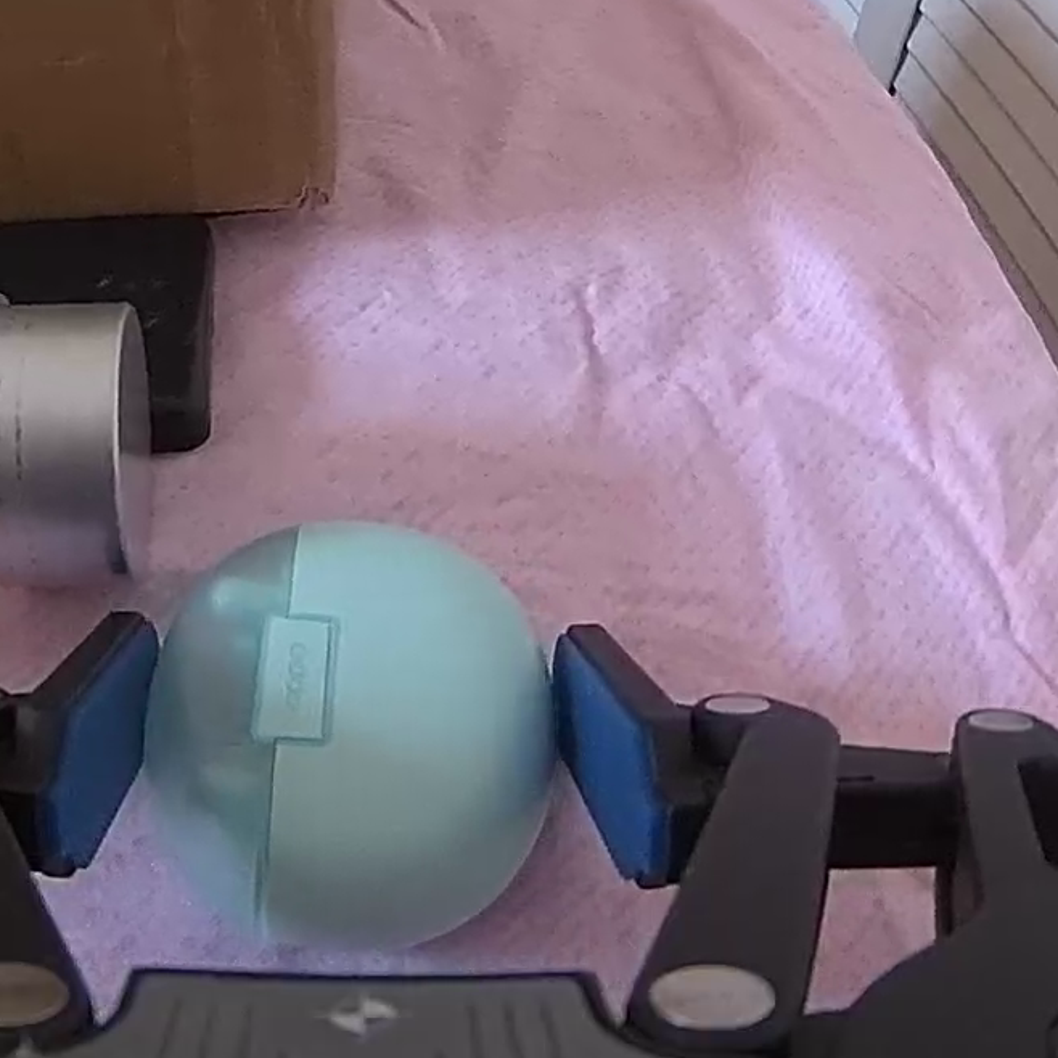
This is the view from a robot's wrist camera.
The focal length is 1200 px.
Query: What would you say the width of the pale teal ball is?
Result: Edge to edge, the pale teal ball spans 1.7 inches.
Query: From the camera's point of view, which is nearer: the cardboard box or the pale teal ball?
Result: Between the cardboard box and the pale teal ball, the one more in the foreground is the pale teal ball.
